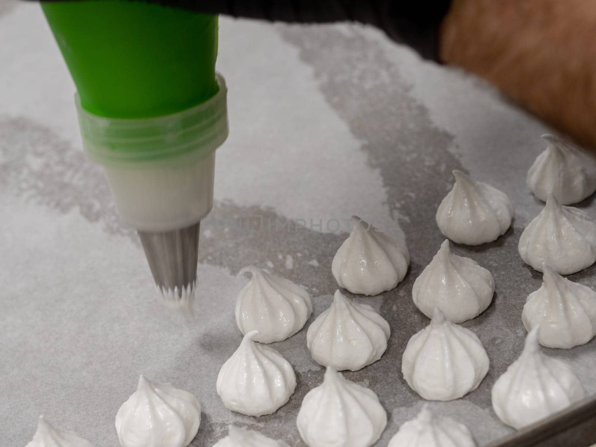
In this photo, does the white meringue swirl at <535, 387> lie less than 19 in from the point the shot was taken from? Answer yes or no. Yes.
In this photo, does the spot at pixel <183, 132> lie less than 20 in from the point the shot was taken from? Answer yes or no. Yes.
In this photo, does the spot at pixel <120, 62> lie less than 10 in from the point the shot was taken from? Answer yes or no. No.
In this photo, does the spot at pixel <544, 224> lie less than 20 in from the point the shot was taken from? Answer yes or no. Yes.
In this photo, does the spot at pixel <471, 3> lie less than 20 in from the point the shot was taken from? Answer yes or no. Yes.
